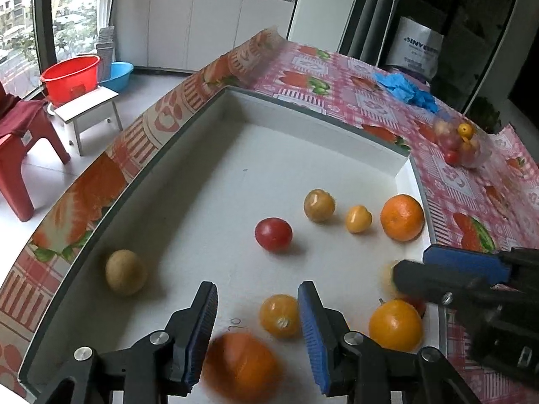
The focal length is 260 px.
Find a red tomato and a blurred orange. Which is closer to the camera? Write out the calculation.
Red tomato: pixel (273, 234), depth ≈ 15.7 cm
Blurred orange: pixel (243, 368), depth ≈ 8.8 cm
Compare the depths: 8.8 < 15.7
Closer to the camera: blurred orange
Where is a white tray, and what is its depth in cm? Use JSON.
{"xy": [298, 135], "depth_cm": 26.1}
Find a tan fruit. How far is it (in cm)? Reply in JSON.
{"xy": [125, 272], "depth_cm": 12.1}
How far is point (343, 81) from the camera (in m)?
0.442
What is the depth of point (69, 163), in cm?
91.0
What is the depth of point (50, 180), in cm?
84.3
